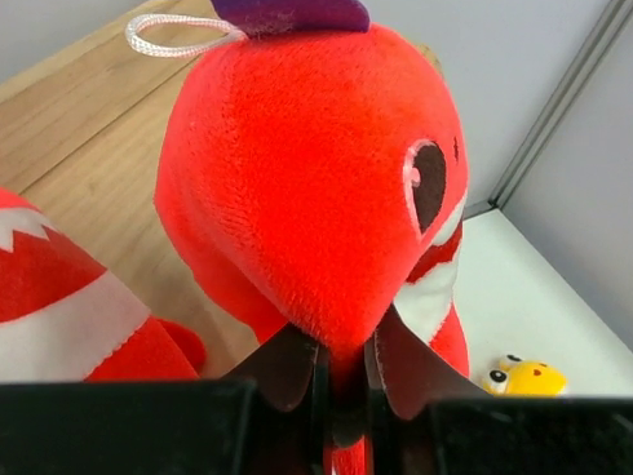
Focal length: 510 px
Prompt: How far away does the shelf at x=80, y=100 sit from the point where this was shot?
Response: About 29.1cm.

Prompt: How far away does the point at x=243, y=38 sit from the point where this was shot?
Response: About 11.8cm.

Prompt: How far away does the point at x=208, y=251 sit from the point where this was shot?
Response: About 12.4cm.

Prompt: How far away does the point at x=38, y=373 sit from the point where this was shot?
Response: About 14.8cm.

